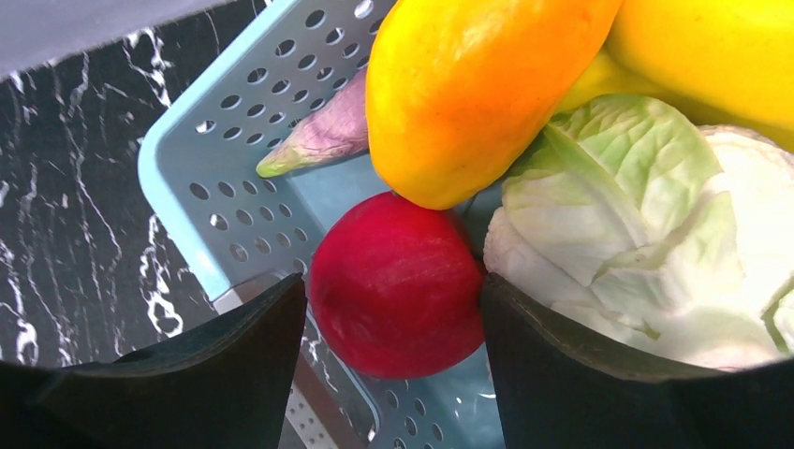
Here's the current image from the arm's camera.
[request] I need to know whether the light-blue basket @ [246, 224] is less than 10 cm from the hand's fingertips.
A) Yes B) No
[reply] A
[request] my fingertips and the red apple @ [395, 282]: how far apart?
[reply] 15 mm.
